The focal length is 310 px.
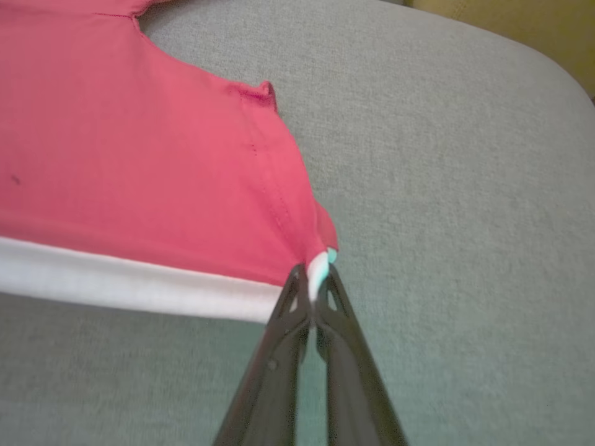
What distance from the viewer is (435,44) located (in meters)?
0.274

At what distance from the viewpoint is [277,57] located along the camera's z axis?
0.226m

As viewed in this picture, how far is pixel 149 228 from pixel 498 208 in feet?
0.721

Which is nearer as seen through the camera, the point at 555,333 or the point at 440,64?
the point at 555,333

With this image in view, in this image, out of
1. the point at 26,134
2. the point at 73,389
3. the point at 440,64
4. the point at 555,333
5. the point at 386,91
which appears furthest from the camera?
the point at 440,64

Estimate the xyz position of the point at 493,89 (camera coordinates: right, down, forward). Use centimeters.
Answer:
(16.8, -11.5, 26.3)

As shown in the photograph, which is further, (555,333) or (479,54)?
(479,54)

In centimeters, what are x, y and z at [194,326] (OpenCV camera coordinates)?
(-5.0, 5.0, 14.7)

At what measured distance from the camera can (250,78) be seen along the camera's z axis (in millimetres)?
212

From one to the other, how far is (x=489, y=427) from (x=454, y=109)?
0.218 meters

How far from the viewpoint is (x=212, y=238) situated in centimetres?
15.4

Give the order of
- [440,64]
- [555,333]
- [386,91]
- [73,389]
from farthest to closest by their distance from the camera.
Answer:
[440,64]
[386,91]
[555,333]
[73,389]

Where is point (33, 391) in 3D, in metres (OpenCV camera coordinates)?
(-0.116, 0.074, 0.128)

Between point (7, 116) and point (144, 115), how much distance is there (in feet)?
0.212

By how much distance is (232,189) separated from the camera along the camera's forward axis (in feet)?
0.541

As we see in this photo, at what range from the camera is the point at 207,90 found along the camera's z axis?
0.189 m

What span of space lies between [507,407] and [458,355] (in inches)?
1.66

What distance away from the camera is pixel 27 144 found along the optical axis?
0.154 meters

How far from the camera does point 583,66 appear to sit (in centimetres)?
39.8

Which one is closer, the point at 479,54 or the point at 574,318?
the point at 574,318

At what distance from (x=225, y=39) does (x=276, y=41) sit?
37 mm

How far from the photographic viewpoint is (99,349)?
138 mm

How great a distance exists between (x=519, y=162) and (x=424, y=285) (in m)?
0.139
